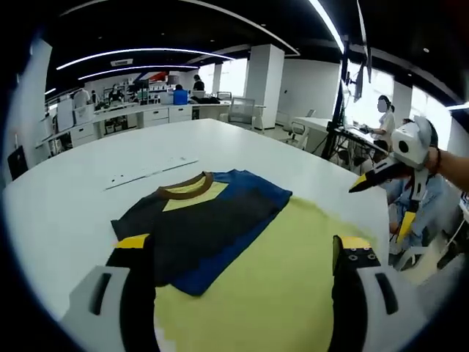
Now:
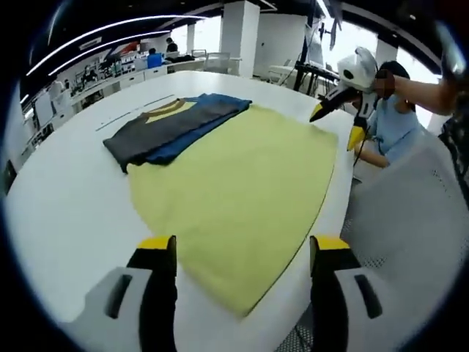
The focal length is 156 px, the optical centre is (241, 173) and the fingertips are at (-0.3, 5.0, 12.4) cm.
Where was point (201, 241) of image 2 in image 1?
out of view
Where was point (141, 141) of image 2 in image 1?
[160, 248]
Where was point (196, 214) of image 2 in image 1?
out of view
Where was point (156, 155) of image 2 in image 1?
[182, 284]
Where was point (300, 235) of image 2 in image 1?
out of view
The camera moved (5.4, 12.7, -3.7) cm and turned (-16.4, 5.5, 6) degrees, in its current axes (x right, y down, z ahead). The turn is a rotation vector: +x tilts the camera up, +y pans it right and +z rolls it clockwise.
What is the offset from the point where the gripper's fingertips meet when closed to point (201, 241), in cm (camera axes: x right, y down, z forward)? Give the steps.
Match in image 1: out of view, so can't triangulate
Estimated depth ≈ 13.8 cm
Right of the camera ≈ -4.0 cm
Down from the camera ≈ 6.7 cm
From the fingertips = (right, down, depth) − fingertips = (-4.0, 6.7, 13.8) − (-0.3, 5.0, 12.4) = (-3.7, 1.7, 1.4) cm
If I closed now, would that point be between the fingertips? maybe
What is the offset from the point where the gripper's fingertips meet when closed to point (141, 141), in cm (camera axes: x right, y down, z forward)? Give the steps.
Match in image 1: (160, 248)
Lens distortion: too large to triangulate
Estimated depth ≈ 23.9 cm
Right of the camera ≈ -18.4 cm
Down from the camera ≈ -5.9 cm
From the fingertips = (right, down, depth) − fingertips = (-18.4, -5.9, 23.9) − (-0.3, 5.0, 12.4) = (-18.1, -10.9, 11.5) cm
If I closed now, would that point be between the fingertips? no
